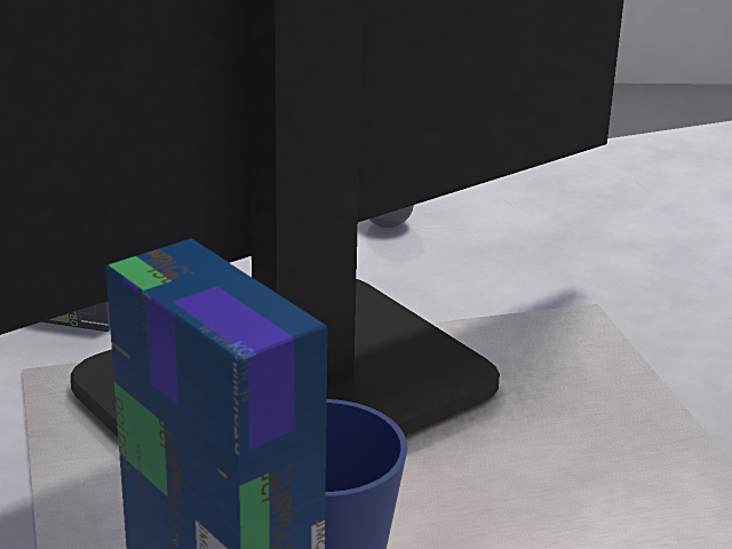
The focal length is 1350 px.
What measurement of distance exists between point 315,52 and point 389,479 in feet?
0.748

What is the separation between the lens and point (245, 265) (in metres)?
0.956

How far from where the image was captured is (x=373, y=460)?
647 mm

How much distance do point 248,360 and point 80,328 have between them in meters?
0.427

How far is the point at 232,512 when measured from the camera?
503mm

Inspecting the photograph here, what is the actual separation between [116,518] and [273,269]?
0.156m

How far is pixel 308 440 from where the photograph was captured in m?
0.507

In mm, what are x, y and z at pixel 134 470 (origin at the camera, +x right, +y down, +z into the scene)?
(-96, 82, 561)

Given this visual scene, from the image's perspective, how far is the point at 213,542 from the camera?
20.58 inches

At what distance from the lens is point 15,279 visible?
2.178ft

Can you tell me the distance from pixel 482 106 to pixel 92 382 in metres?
0.286

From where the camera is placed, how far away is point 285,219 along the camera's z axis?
2.371 feet

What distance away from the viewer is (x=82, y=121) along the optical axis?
653mm

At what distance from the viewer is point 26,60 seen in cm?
62.2

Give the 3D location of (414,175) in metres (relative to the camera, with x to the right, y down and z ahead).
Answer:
(0.029, -0.059, 0.809)

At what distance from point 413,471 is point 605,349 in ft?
0.607

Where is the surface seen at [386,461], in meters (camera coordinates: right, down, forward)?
(0.009, 0.088, 0.638)
